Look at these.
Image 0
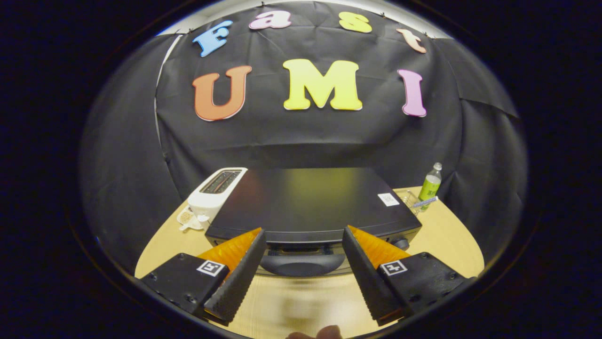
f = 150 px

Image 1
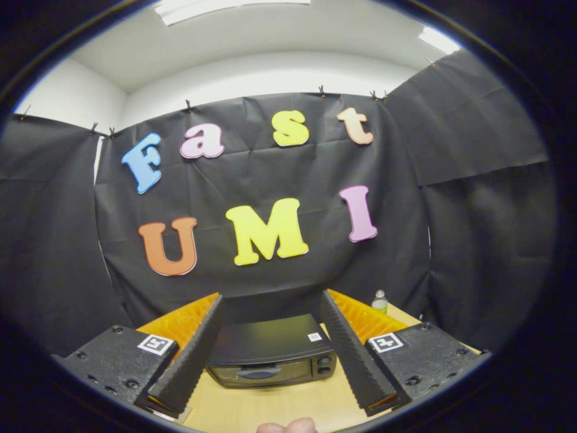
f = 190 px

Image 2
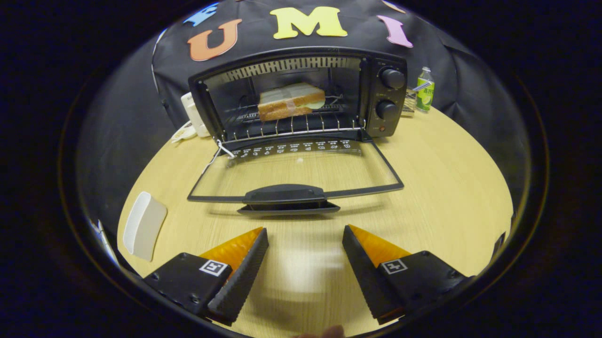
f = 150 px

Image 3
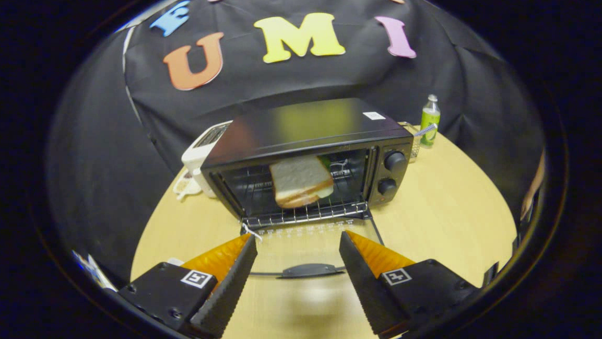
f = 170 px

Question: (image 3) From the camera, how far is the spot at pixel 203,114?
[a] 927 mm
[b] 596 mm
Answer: b

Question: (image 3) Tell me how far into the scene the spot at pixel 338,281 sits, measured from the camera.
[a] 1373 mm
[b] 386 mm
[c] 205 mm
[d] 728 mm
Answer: c

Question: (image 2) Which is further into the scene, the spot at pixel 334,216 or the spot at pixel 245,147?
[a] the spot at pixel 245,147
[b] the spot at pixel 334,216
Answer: a

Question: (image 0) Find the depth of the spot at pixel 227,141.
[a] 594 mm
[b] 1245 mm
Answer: a

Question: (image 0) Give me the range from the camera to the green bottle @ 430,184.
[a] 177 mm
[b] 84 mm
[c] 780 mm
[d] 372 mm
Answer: d

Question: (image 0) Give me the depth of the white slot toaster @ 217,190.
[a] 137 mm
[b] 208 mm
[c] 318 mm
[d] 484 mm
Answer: c

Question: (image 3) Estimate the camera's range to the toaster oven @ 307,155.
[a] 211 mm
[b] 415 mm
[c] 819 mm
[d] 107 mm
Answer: a

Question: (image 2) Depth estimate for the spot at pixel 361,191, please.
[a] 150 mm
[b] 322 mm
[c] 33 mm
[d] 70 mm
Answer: a

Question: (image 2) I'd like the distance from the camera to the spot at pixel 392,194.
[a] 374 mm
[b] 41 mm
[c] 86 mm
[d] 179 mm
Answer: d

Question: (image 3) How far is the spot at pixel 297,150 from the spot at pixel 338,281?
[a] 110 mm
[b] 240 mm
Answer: b

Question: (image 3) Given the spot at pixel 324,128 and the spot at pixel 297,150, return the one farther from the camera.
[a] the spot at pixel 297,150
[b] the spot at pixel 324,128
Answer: b

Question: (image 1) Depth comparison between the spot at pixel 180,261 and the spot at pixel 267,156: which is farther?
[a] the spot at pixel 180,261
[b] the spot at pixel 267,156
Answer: b

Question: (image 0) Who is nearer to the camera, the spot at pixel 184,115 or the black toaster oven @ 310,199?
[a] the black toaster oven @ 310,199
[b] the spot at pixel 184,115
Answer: a

